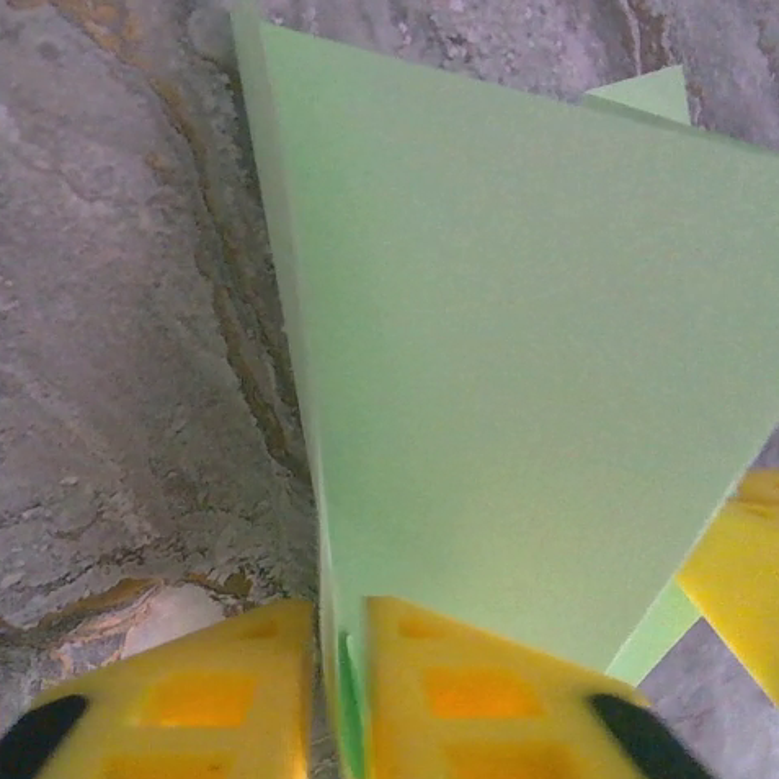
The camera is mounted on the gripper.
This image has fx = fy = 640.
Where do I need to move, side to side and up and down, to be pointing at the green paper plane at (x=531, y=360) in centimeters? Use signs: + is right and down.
[3.7, -2.5]
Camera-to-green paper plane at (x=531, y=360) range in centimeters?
12.0
